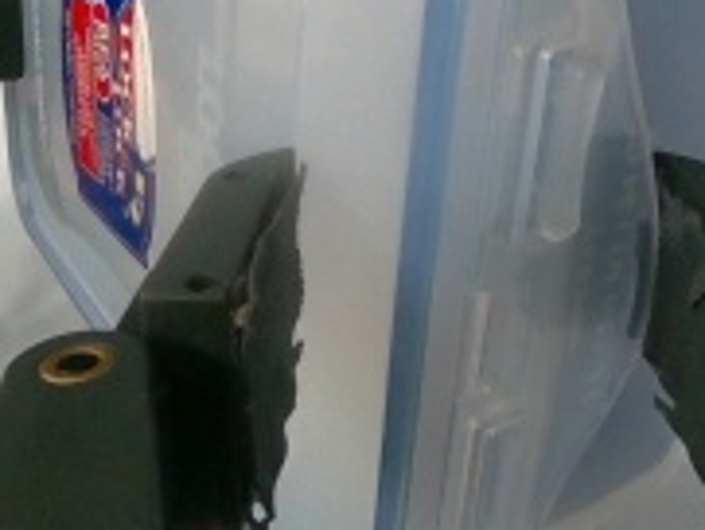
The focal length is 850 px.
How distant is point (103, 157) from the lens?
20.3 cm

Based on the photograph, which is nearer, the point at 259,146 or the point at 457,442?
the point at 457,442

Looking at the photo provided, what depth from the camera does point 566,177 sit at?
8.7 centimetres

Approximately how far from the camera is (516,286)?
90mm

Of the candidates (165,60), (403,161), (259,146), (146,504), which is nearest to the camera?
(146,504)

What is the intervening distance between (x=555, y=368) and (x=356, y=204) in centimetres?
2.9

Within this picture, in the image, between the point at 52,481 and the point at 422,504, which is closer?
the point at 52,481

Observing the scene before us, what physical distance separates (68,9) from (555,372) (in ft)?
0.518

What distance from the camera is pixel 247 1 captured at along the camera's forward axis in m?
0.121

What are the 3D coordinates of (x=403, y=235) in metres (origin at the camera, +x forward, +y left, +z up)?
(0.088, -0.005, 0.003)

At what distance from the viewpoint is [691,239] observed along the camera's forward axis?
3.49 inches

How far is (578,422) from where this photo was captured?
0.108 meters

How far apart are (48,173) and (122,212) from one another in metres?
0.051

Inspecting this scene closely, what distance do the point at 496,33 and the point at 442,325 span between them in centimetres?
3.0

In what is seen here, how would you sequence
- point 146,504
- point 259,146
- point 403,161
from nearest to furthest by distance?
point 146,504 → point 403,161 → point 259,146

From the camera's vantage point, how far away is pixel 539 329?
0.094m

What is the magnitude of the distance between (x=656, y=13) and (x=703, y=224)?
0.129ft

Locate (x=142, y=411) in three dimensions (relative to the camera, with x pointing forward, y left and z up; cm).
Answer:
(6.3, 1.5, -1.0)

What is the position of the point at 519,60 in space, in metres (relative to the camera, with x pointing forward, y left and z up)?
(0.079, -0.016, 0.020)

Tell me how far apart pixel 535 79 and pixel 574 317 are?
29mm

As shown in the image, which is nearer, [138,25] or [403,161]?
[403,161]

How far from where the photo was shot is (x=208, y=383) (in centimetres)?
7.4

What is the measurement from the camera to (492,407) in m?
0.095
